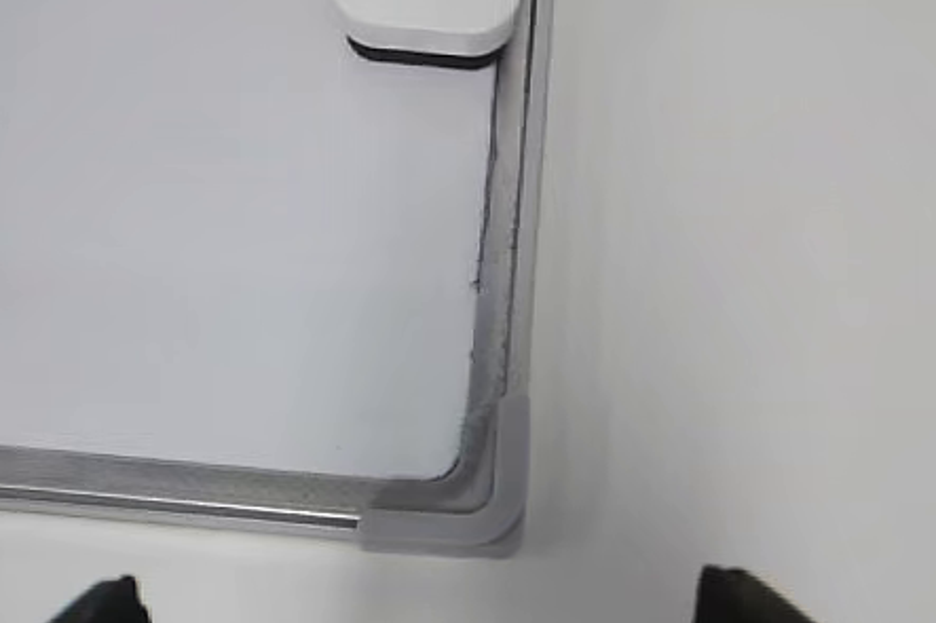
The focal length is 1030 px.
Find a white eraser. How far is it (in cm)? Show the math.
Position in the image: (444, 9)
Endpoints: (341, 9), (518, 9)
Apparent size = 518 − 341 = 177 px
Actual size ≈ 5.9 cm
Distance = focal length × actual size / apparent size = 1030 × 5.9 / 177 = 34.3 cm
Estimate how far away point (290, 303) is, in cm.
32.6
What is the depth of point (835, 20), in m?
0.365
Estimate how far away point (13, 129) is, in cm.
34.6
